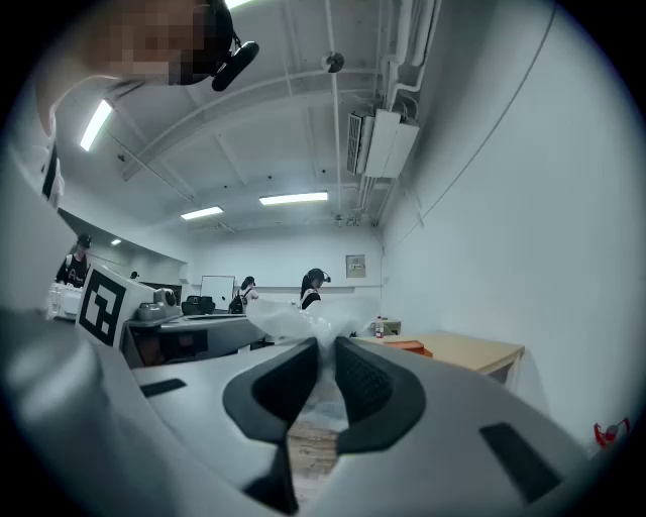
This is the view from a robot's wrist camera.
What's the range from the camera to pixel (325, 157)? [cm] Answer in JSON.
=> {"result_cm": 233.5}
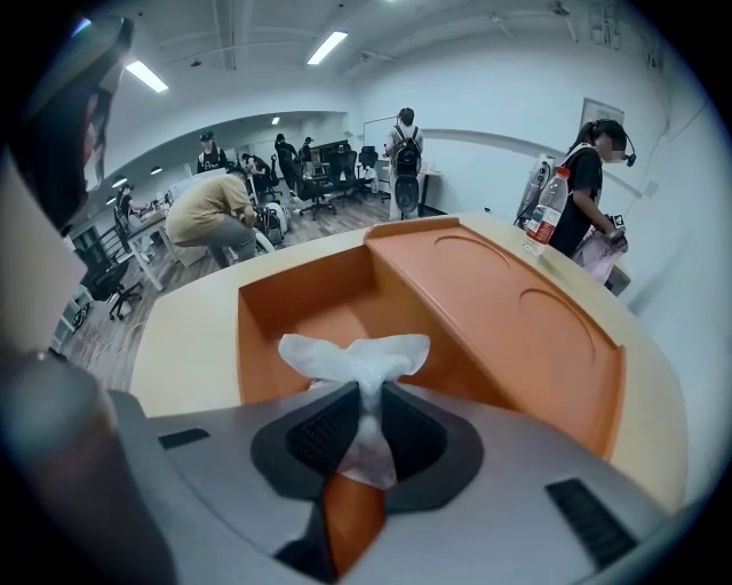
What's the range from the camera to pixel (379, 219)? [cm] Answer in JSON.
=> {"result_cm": 262.1}
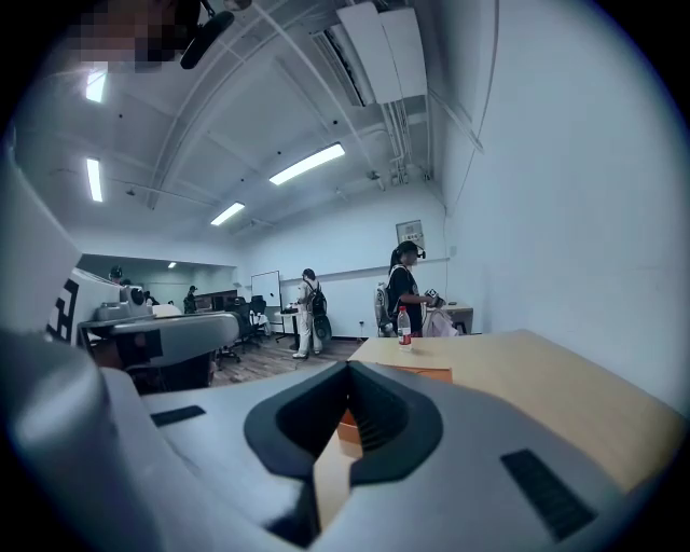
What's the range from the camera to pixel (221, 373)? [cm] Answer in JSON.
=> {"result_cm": 190.5}
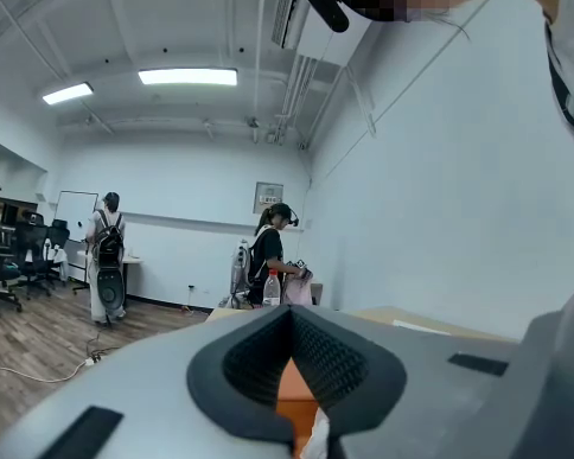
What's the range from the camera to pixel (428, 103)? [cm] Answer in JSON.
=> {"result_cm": 73.3}
